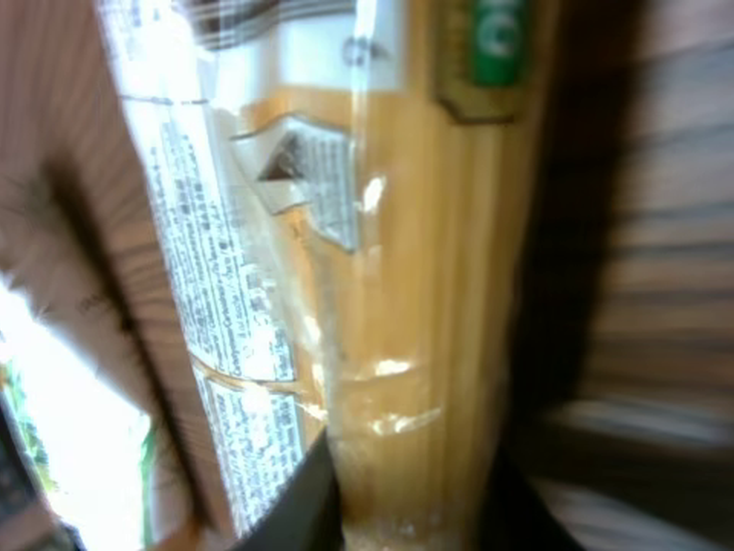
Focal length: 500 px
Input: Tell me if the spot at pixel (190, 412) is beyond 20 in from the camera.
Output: no
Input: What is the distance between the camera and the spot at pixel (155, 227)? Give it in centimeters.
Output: It's roughly 17.2 cm from the lens.
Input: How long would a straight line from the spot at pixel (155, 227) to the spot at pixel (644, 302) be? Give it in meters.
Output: 0.153 m
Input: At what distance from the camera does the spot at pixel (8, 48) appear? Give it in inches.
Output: Somewhere near 8.3 in.
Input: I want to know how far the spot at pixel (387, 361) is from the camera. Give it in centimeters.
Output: Looks like 6.3 cm.
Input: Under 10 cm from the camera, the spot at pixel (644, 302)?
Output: yes
